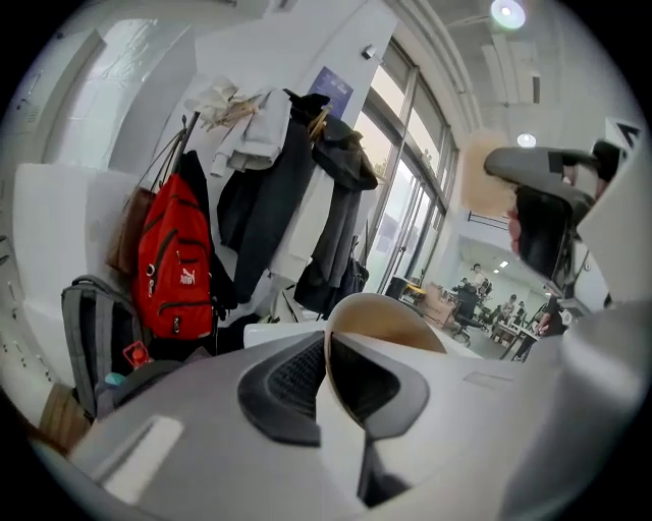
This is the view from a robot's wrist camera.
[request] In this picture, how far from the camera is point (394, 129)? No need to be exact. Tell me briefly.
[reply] I'd estimate 64 inches.
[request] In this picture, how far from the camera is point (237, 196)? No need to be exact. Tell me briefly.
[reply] I'd estimate 24 inches.
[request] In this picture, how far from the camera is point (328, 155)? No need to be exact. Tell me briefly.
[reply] I'd estimate 21 inches.
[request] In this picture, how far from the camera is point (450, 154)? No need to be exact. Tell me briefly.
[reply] I'd estimate 116 inches.
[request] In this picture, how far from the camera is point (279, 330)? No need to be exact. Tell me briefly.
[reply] I'd estimate 12 inches.
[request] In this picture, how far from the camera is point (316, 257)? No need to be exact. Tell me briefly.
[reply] I'd estimate 31 inches.
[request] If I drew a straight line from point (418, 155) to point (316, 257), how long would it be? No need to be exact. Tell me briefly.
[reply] Close to 103 inches.
